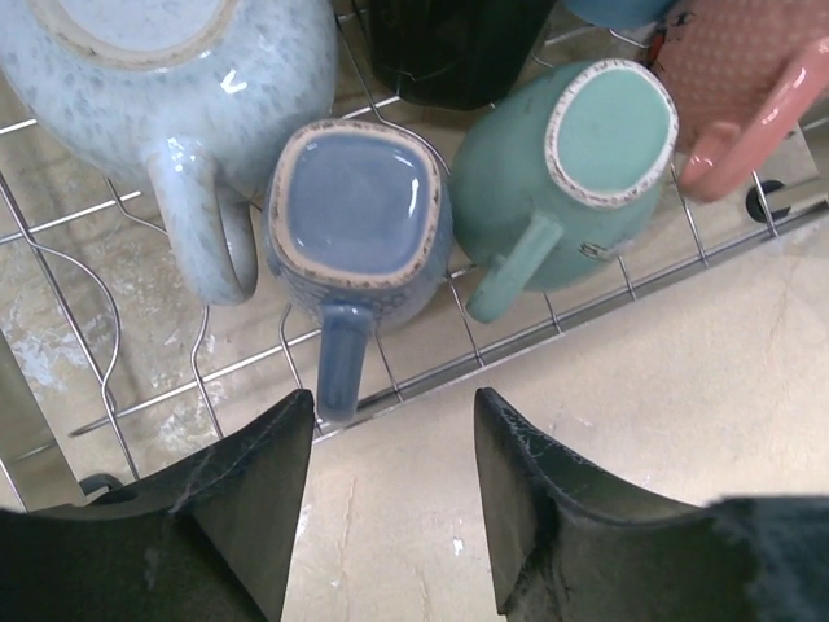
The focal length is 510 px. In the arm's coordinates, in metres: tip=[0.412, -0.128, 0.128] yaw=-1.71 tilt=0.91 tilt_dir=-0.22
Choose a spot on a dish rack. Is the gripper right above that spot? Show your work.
Dish rack: at (402, 389)
Spot straight below the gripper: (381, 379)
Gap right in the image ≈ 0.011 m
Gap up in the image ≈ -0.005 m
Image right, in the arm's axes = (cos(yaw), sin(yaw)) = (cos(-1.71), sin(-1.71)) = (-0.139, -0.990)
Image up, in the arm's axes = (-sin(yaw), cos(yaw)) = (0.990, -0.139)
Move = gap right × image right + gap up × image up = 0.011 × (-0.139, -0.990) + (-0.005) × (0.990, -0.139) = (-0.006, -0.010) m
Goal = tip + move = (0.412, -0.128) + (-0.006, -0.010) = (0.406, -0.138) m
Distance to move = √((-0.006)² + (-0.010)²) = 0.012 m
Lined up (within 0.02 m)? 0.012 < 0.02, so yes
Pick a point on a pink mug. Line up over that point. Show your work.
Pink mug: at (741, 65)
Spot straight below the gripper: (381, 379)
Gap right in the image ≈ 0.118 m
Gap up in the image ≈ 0.110 m
Image right, in the arm's axes = (cos(yaw), sin(yaw)) = (cos(-1.71), sin(-1.71)) = (-0.139, -0.990)
Image up, in the arm's axes = (-sin(yaw), cos(yaw)) = (0.990, -0.139)
Move = gap right × image right + gap up × image up = 0.118 × (-0.139, -0.990) + 0.110 × (0.990, -0.139) = (0.092, -0.132) m
Goal = tip + move = (0.412, -0.128) + (0.092, -0.132) = (0.504, -0.260) m
Distance to move = √(0.092² + (-0.132)²) = 0.161 m
Lined up before moving (within 0.02 m)? 0.161 ≥ 0.02, so no
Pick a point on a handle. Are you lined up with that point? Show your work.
Handle: at (209, 226)
Spot straight below the gripper: (381, 379)
Gap right in the image ≈ -0.053 m
Gap up in the image ≈ 0.050 m
Image right, in the arm's axes = (cos(yaw), sin(yaw)) = (cos(-1.71), sin(-1.71)) = (-0.139, -0.990)
Image up, in the arm's axes = (-sin(yaw), cos(yaw)) = (0.990, -0.139)
Move = gap right × image right + gap up × image up = -0.053 × (-0.139, -0.990) + 0.050 × (0.990, -0.139) = (0.057, 0.046) m
Goal = tip + move = (0.412, -0.128) + (0.057, 0.046) = (0.469, -0.082) m
Distance to move = √(0.057² + 0.046²) = 0.073 m
Lined up (within 0.02 m)? 0.073 ≥ 0.02, so no
